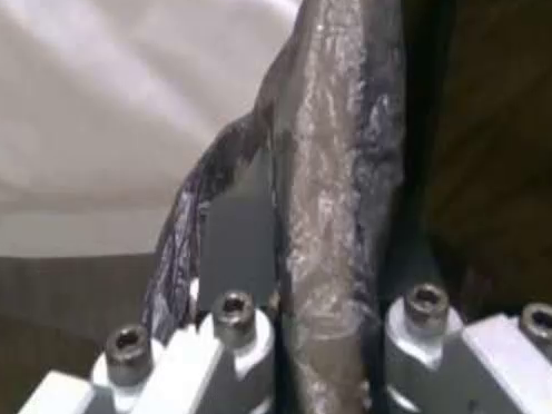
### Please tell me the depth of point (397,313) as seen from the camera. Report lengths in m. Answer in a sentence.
The depth of point (397,313) is 0.100 m.

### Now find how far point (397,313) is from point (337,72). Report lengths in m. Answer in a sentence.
The actual distance between point (337,72) and point (397,313) is close to 0.038 m.

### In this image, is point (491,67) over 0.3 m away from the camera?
No

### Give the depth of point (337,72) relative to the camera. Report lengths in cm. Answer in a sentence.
From the lens, point (337,72) is about 11.2 cm away.

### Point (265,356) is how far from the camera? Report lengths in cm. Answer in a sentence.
Point (265,356) appears at a camera distance of 9.4 cm.

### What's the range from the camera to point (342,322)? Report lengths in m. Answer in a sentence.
Looking through the camera, point (342,322) is about 0.097 m away.

